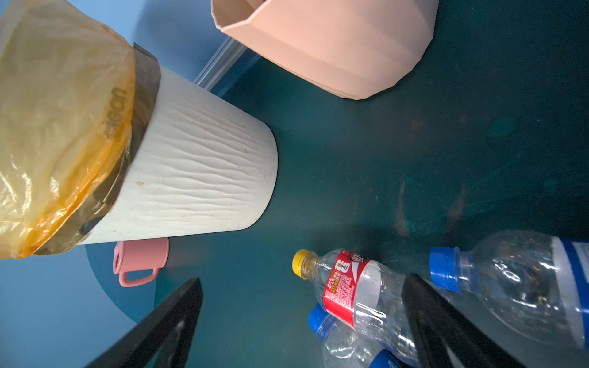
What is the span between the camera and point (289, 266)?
1.028 ft

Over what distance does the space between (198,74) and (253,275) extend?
446 millimetres

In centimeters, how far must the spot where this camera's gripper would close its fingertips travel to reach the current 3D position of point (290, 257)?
23.5

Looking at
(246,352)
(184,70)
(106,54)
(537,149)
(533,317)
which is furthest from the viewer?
(184,70)

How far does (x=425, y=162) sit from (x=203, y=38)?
460 millimetres

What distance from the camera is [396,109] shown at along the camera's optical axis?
0.812ft

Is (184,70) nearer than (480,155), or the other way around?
(480,155)

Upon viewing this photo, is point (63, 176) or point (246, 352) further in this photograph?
point (246, 352)

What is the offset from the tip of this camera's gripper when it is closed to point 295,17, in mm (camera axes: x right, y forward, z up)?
(1, 48, 148)

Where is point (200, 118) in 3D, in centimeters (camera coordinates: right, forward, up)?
(-12.5, 26.9, 6.1)

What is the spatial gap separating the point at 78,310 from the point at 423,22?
3.141ft

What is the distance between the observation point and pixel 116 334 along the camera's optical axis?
0.61 meters

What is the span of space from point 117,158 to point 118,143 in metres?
0.01

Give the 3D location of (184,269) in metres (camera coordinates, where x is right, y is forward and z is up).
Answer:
(-0.299, 0.553, -0.253)

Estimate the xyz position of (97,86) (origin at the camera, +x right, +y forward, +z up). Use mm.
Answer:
(-182, 189, 70)

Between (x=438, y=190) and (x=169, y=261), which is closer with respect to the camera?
(x=438, y=190)

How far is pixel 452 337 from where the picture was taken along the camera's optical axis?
0.203 ft

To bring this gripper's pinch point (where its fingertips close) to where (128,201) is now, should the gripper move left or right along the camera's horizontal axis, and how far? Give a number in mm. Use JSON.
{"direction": "left", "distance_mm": 176}

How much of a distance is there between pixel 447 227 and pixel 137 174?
1.024 feet

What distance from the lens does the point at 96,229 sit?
21.8 centimetres

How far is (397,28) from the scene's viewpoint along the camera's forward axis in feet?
0.58

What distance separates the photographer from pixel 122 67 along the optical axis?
0.21 m

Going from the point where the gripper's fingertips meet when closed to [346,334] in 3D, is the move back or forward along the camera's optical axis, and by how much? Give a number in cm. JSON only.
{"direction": "forward", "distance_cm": 10.7}

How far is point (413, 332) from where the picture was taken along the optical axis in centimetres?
8.6

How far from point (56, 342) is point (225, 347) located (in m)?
0.53

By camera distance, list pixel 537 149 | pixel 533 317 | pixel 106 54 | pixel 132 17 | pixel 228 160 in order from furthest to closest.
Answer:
pixel 132 17 → pixel 228 160 → pixel 106 54 → pixel 537 149 → pixel 533 317

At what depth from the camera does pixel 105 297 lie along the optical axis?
0.61 metres
